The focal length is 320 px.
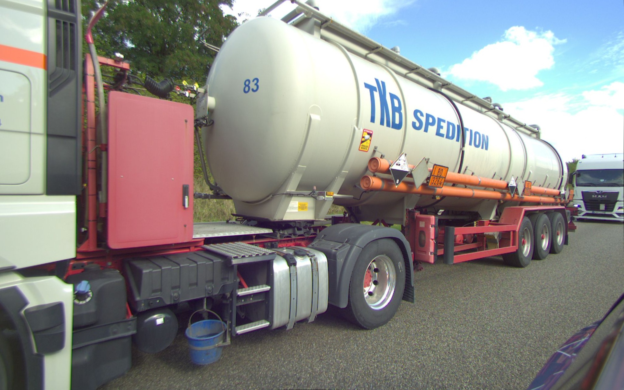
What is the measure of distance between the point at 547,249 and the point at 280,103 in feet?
24.7

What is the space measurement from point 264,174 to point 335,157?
82 centimetres

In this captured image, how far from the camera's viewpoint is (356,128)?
364cm

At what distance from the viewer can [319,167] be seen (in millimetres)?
3600

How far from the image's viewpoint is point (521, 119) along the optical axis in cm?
813

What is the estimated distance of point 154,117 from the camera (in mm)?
2408

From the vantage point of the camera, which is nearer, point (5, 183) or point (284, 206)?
point (5, 183)

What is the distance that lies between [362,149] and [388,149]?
0.46m

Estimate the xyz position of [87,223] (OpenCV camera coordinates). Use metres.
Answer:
(-1.52, 0.21, 2.23)

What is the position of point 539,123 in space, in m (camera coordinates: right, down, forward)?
(6.84, -1.92, 9.55)

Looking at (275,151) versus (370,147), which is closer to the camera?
(275,151)

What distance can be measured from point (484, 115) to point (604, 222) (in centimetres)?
1712

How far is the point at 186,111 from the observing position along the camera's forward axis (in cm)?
256

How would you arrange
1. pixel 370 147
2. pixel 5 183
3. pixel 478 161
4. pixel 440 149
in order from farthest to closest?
pixel 478 161 → pixel 440 149 → pixel 370 147 → pixel 5 183

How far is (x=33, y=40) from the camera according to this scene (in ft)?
5.73

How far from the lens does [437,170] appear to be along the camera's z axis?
433cm

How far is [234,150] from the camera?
3524 millimetres

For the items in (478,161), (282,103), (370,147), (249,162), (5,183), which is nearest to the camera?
(5,183)

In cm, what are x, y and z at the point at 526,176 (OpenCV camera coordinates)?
(497, -33, 732)

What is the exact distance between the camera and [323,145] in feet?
11.3

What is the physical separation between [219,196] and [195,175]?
2141 mm

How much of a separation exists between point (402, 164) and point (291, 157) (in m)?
1.41

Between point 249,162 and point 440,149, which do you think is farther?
point 440,149
